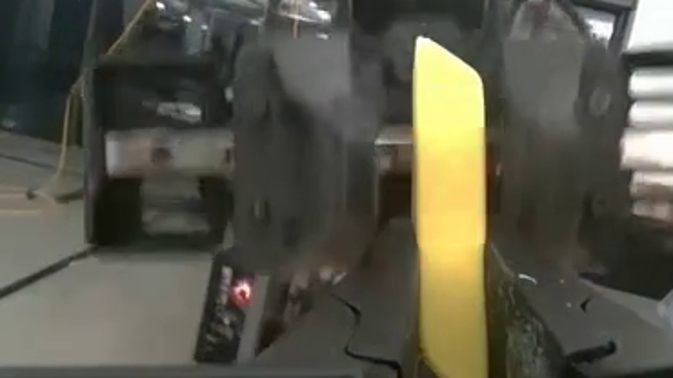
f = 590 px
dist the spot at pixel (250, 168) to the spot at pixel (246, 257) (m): 0.023
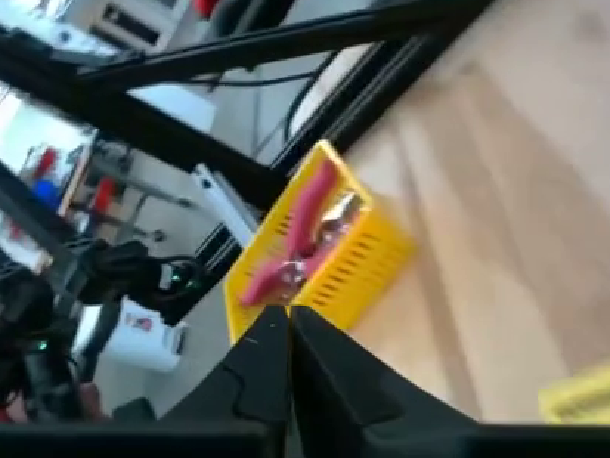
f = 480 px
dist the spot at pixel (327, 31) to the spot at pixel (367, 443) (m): 0.367
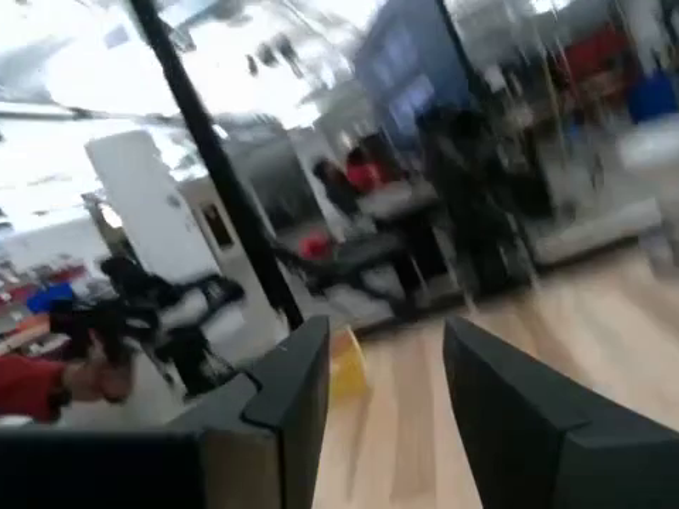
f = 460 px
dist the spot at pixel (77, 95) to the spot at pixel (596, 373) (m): 4.686
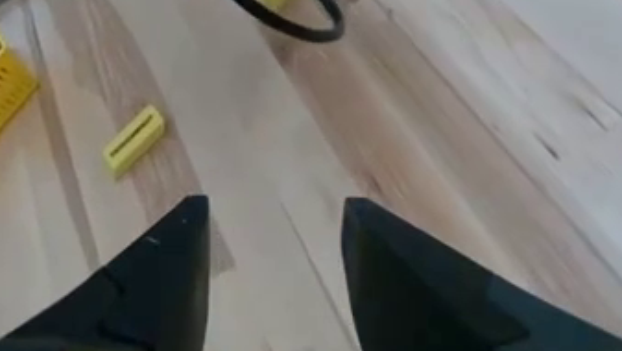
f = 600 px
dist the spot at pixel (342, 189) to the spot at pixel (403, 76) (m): 0.080
